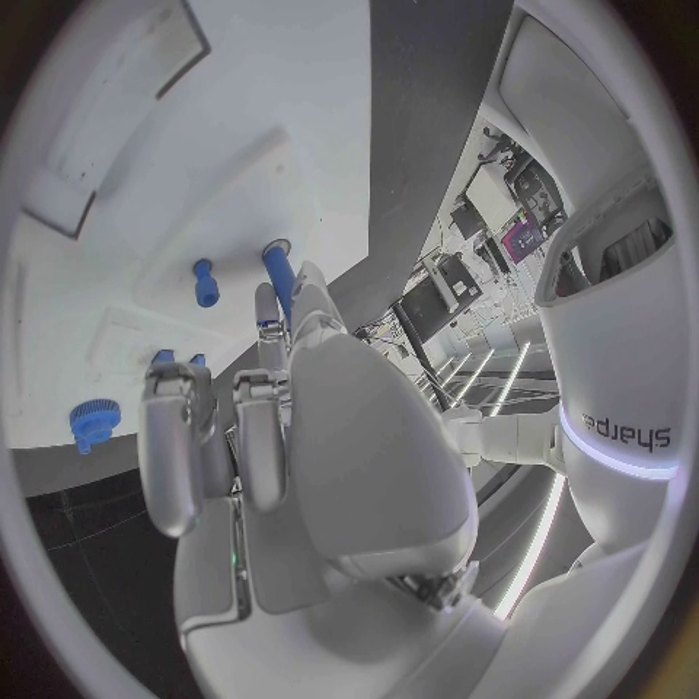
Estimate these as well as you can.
far object the blue peg @ (278, 268) vs the surface at (185, 188) ... blue peg @ (278, 268)
distance from camera to the surface at (226, 190) (cm) ... 7.3
lens-to-surface at (424, 271) distance (cm) ... 143.3
the blue peg @ (278, 268) / the surface at (399, 235) distance (cm) ... 19.1
depth at the surface at (444, 402) (cm) ... 55.5
front-most of the surface at (399, 235), the surface at (245, 147) ... surface at (245, 147)
